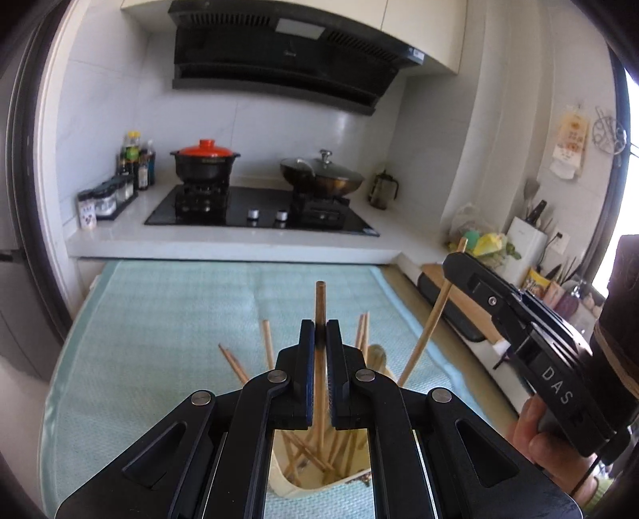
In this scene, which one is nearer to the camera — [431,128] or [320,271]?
[320,271]

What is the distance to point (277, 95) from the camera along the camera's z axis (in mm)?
883

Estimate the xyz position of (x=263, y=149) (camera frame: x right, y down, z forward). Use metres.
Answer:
(-0.240, -0.513, 1.002)

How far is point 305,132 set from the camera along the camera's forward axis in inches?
39.83

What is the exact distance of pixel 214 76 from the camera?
0.695m

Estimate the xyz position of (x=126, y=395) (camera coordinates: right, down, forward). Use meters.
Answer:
(-0.288, 0.198, 0.247)

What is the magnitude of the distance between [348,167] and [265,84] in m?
0.577

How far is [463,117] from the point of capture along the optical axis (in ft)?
2.259

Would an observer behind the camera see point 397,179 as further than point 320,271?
Yes

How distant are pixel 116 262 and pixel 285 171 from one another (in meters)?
0.615

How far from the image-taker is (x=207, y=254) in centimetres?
57.4

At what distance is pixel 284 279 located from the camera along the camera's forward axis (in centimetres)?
59.7

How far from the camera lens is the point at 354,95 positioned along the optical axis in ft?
2.878

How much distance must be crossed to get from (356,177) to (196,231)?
55.7 centimetres

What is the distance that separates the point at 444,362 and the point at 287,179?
0.738 metres

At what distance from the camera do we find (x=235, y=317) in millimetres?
459

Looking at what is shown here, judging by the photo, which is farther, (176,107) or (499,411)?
(176,107)

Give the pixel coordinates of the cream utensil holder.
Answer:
(352, 477)

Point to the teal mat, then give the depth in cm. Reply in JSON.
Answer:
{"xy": [159, 319], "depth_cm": 39.7}

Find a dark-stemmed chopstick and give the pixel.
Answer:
(320, 303)
